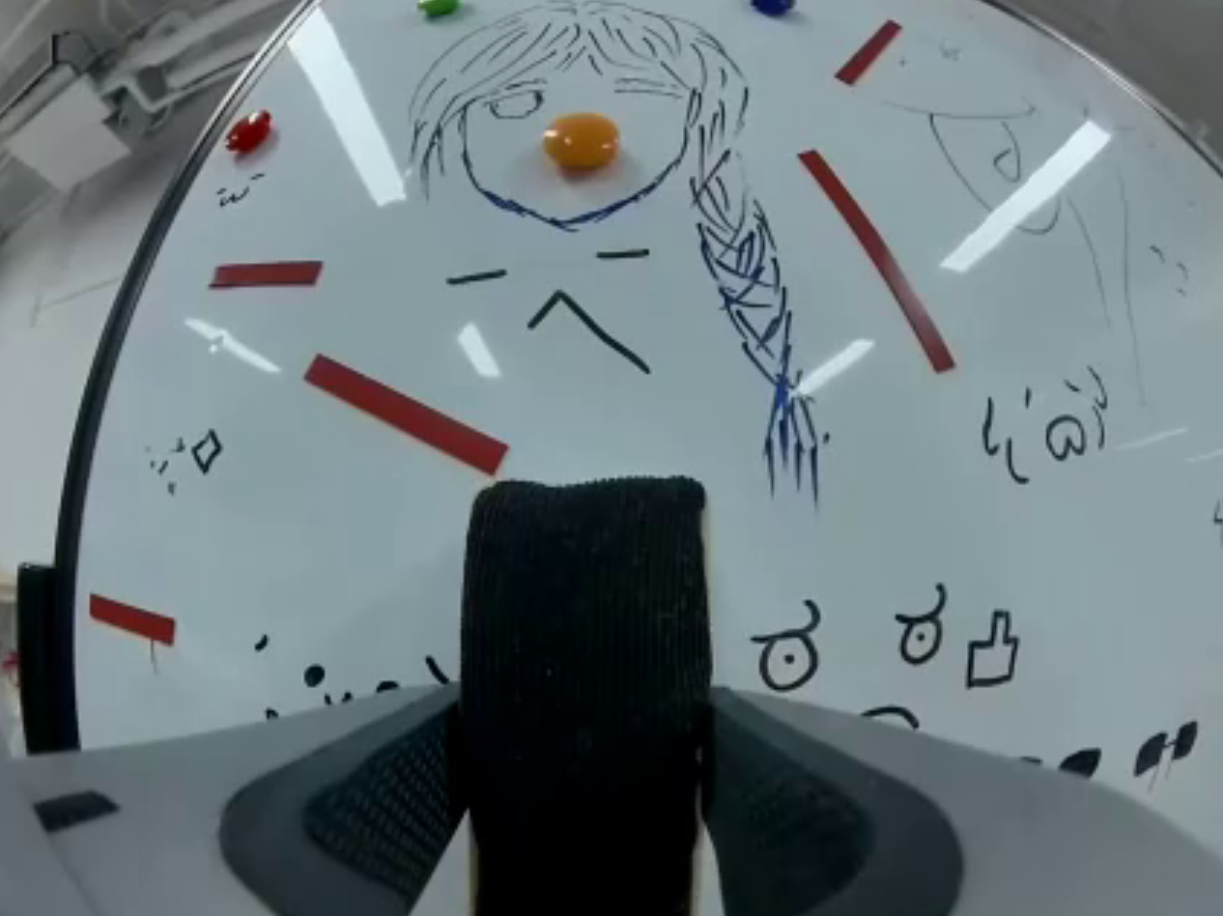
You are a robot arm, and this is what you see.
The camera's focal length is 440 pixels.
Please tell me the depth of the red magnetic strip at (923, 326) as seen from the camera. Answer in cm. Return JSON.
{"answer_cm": 13.2}
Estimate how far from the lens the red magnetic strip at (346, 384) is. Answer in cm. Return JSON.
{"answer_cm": 13.7}
